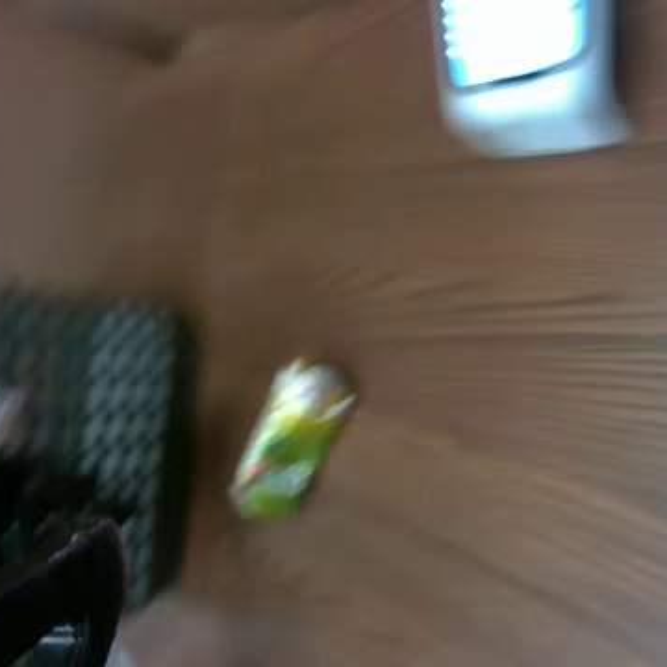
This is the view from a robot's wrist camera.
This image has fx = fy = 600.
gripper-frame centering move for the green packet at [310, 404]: 3.4 inches left / 7.4 inches down.
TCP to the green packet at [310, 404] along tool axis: 13.8 inches.
